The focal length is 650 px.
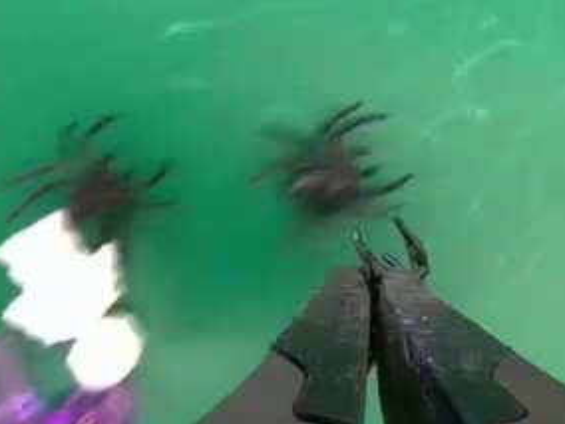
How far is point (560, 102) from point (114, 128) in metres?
0.101

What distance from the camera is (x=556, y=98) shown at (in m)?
0.148

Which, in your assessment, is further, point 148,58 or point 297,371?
point 148,58

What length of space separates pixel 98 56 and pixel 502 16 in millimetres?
89

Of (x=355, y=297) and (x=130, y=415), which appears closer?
(x=355, y=297)

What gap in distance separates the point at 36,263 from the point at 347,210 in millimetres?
66

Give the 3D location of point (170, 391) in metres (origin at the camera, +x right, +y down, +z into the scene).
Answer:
(-0.024, 0.039, 0.144)

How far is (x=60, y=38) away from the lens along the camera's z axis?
131 millimetres

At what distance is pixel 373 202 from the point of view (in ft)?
0.474

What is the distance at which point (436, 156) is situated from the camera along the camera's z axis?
0.146 meters

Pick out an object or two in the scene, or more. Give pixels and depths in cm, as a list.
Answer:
- white trinket (62, 297): 13.7 cm

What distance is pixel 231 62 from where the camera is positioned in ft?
0.448

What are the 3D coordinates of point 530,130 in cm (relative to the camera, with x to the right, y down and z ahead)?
(5.8, -1.9, 14.8)

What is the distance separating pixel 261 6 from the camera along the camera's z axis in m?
0.136

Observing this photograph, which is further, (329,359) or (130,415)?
(130,415)

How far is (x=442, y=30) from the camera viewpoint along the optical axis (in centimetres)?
14.2

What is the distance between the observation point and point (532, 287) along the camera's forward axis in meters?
0.154

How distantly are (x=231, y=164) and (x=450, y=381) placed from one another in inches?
3.23
